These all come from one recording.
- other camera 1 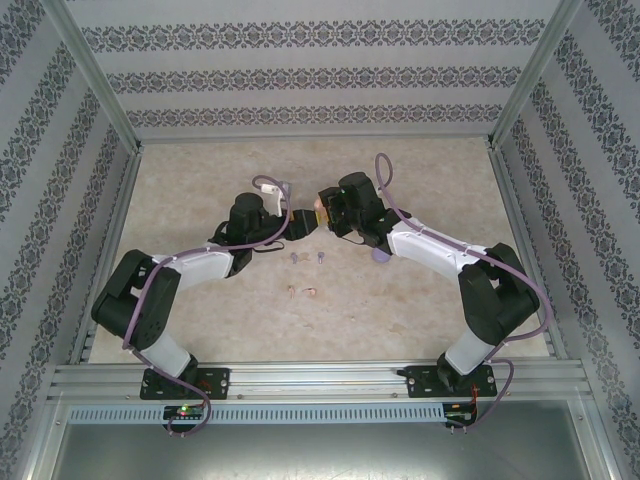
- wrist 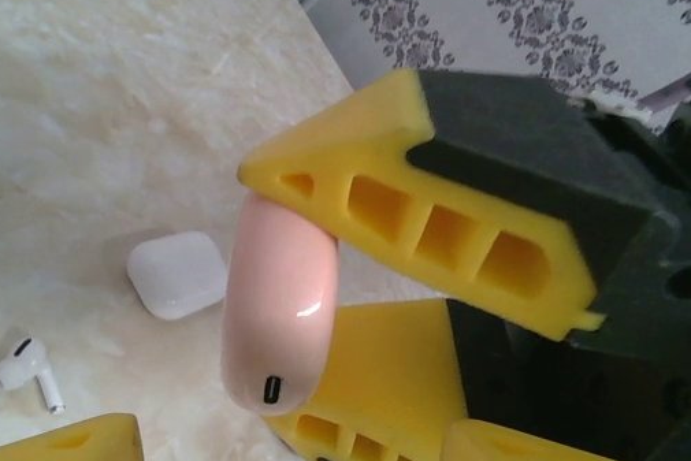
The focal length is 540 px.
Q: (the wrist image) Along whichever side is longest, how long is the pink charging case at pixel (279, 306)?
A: 3.9 centimeters
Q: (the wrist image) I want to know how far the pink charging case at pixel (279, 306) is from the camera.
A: 9.4 centimeters
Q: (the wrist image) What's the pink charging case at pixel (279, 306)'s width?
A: 2.0 centimeters
